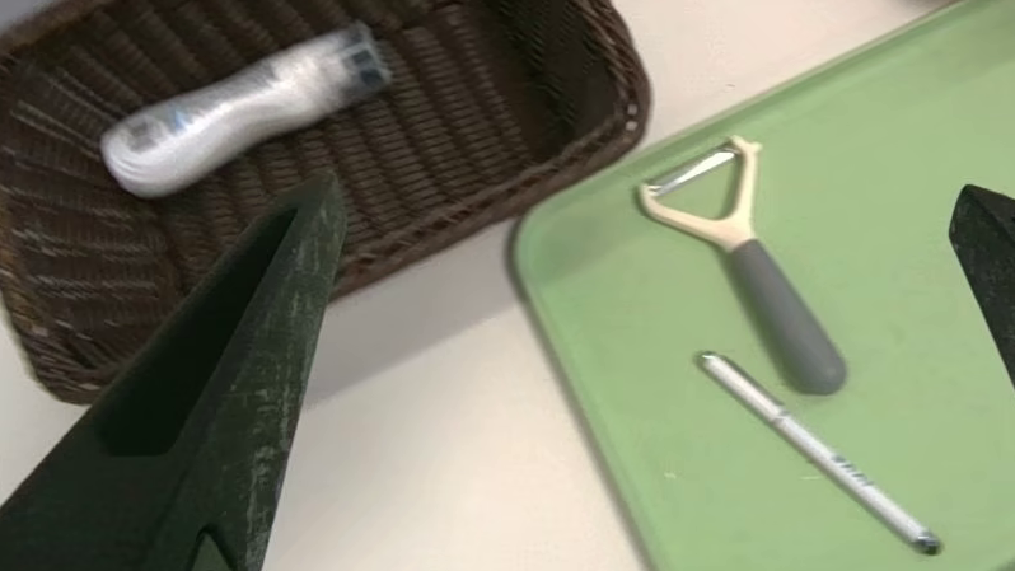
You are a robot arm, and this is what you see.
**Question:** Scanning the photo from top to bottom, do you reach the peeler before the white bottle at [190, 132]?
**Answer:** no

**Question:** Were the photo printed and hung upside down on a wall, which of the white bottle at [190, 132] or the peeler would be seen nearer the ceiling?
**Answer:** the peeler

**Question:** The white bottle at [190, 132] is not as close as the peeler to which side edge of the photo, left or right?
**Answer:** right

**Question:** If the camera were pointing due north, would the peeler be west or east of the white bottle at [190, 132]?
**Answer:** east

